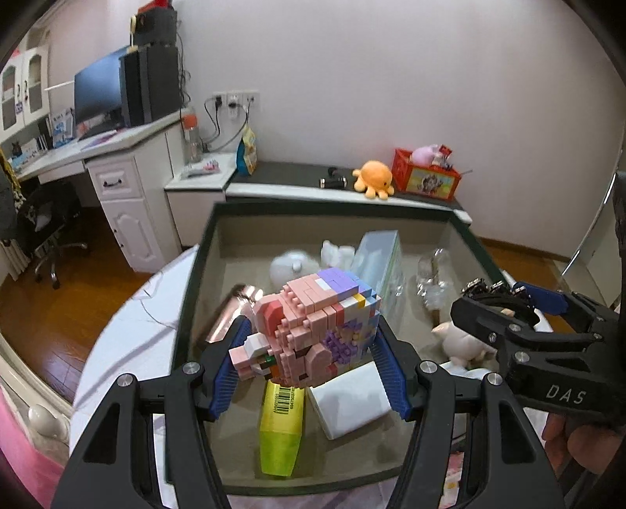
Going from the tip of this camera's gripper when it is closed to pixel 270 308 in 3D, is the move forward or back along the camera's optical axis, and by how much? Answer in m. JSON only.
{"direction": "back", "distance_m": 0.050}

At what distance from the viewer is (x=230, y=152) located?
3.823 ft

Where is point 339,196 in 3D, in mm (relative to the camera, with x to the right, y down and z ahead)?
(129, -251, 962)

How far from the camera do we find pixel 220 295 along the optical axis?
206mm

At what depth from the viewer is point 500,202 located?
1272 mm

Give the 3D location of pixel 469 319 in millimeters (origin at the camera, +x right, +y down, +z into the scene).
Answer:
(87, 33, 106)

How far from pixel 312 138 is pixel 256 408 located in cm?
121.5

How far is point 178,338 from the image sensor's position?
121 millimetres

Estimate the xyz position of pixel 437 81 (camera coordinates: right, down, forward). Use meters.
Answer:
(0.661, -0.894, 0.843)

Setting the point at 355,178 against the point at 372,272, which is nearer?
the point at 372,272

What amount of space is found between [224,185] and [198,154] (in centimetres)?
34.2

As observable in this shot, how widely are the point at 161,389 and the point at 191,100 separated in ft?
4.478

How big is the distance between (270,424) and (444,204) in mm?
1220

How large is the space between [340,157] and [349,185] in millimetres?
239

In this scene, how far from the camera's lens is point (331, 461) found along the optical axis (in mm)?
115

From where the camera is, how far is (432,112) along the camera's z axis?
0.971 metres

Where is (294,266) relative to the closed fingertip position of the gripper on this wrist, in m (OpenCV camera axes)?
(-0.010, -0.029, 0.047)

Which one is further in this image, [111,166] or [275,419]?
[111,166]

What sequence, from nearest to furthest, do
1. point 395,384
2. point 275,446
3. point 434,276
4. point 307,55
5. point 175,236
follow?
point 395,384 → point 275,446 → point 434,276 → point 307,55 → point 175,236

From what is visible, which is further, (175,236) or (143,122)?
(175,236)

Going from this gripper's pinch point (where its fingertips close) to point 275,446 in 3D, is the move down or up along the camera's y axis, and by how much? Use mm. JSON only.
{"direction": "down", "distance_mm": 77}

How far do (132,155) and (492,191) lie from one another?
6.494 feet

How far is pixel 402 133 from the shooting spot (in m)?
1.073

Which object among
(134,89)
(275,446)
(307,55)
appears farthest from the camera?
(307,55)

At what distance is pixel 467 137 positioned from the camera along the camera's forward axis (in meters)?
1.026

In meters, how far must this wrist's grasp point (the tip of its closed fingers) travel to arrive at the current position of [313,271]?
0.058

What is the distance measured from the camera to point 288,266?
18.0 cm
